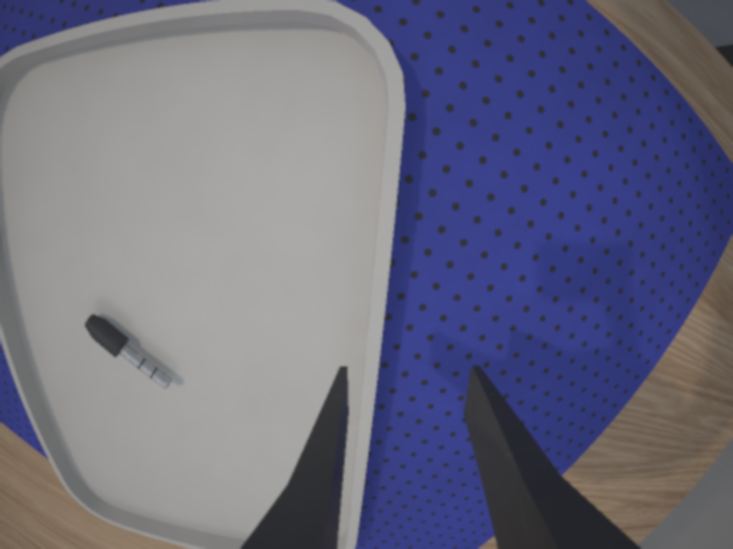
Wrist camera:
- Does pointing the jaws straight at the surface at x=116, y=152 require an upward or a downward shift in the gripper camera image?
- up
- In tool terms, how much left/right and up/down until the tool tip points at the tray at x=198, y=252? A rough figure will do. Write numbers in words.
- left by eighty-three millimetres, up by twenty-five millimetres
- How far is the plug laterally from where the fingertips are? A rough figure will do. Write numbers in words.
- left by one hundred thirty millimetres
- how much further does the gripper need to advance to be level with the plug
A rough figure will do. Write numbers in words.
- forty-four millimetres
